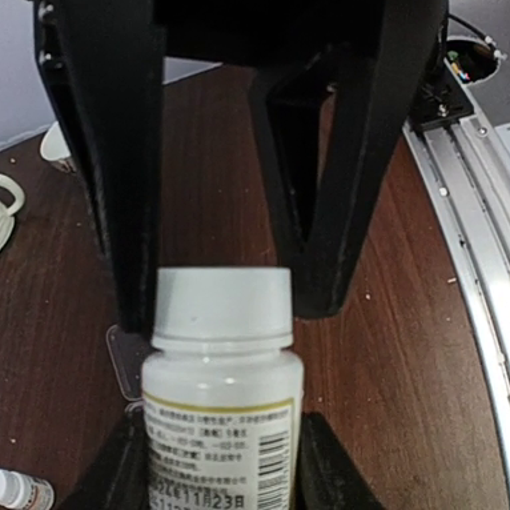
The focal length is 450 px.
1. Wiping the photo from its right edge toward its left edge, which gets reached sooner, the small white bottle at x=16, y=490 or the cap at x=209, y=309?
The cap
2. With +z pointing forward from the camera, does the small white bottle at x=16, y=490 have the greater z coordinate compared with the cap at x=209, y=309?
Yes
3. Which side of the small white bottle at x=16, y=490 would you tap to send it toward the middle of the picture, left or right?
Left
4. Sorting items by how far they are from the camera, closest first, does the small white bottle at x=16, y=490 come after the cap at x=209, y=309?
Yes
